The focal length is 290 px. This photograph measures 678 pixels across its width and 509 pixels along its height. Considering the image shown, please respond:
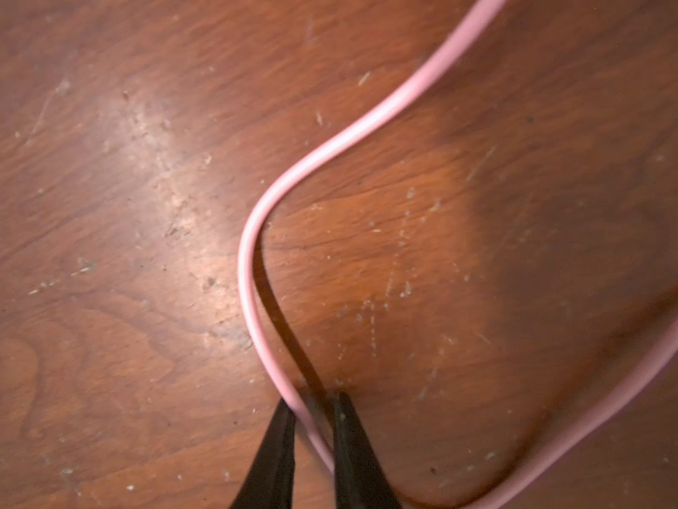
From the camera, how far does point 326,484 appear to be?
10.5 centimetres

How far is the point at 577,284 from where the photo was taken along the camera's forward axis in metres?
0.090

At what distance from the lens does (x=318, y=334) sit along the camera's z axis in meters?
0.091

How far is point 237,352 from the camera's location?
3.62 inches

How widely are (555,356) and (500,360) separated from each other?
0.053 ft

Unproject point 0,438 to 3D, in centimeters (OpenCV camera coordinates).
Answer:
(-12.9, 6.6, 9.8)

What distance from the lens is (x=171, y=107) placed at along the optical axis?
74 mm

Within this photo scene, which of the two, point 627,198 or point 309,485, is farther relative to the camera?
point 309,485

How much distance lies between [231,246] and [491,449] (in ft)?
0.350

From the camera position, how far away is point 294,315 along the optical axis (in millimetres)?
89

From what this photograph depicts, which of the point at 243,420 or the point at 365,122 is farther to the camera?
the point at 243,420

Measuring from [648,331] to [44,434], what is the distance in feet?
0.674

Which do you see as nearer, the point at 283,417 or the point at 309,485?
the point at 283,417

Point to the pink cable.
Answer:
(249, 264)

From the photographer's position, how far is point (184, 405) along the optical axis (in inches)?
3.79

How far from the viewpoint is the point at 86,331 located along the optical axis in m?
0.089

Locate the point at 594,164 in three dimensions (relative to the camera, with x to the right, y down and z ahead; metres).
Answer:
(0.067, -0.022, 0.081)

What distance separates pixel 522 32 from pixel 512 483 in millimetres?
130
